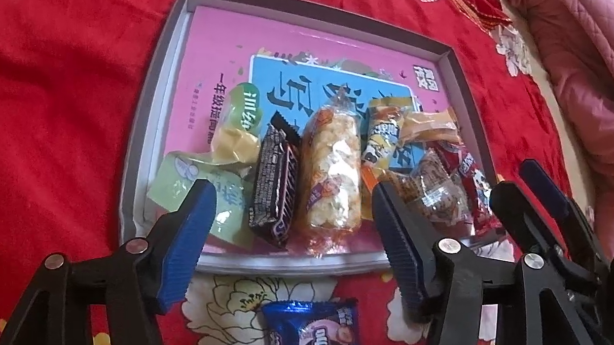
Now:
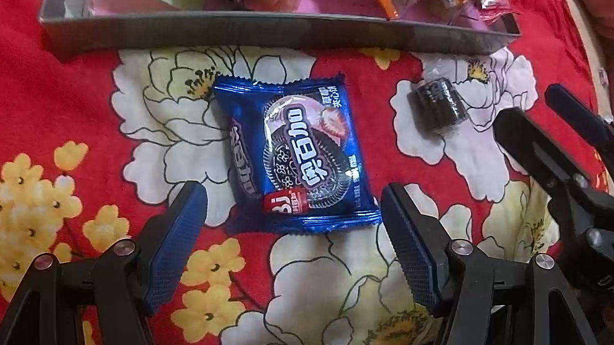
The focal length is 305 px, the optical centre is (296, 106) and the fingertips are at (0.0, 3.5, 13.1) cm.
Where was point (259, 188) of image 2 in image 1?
out of view
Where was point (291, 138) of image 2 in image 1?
out of view
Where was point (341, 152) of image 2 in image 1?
out of view
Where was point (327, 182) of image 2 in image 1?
out of view
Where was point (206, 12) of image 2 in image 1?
[260, 257]
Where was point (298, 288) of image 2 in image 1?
out of view
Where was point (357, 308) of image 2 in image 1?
out of view
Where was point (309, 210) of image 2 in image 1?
out of view
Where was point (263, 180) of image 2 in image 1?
out of view
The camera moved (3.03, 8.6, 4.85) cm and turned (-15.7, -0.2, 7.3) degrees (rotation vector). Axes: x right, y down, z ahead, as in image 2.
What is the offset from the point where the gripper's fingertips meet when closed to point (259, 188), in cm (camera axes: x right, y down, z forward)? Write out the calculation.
Same point in image 1: out of view, so can't triangulate
Depth ~ 11.8 cm
Right of the camera = (x - centre x) * depth / focal length = (259 - 296) * 11.8 / 305 = -1.4 cm
Down from the camera = (y - centre y) * depth / focal length = (188 - 106) * 11.8 / 305 = 3.2 cm
From the fingertips = (right, down, depth) - fingertips = (-1.4, 3.2, 11.8) - (0.0, 3.5, 13.1) = (-1.4, -0.3, -1.3) cm
Between the fingers? yes
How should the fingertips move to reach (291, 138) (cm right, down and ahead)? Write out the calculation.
Same point in image 1: out of view, so can't triangulate
Depth ~ 12.8 cm
Right of the camera = (x - centre x) * depth / focal length = (291 - 296) * 12.8 / 305 = -0.2 cm
Down from the camera = (y - centre y) * depth / focal length = (138 - 106) * 12.8 / 305 = 1.3 cm
From the fingertips = (right, down, depth) - fingertips = (-0.2, 1.3, 12.8) - (0.0, 3.5, 13.1) = (-0.2, -2.2, -0.3) cm
Between the fingers? no
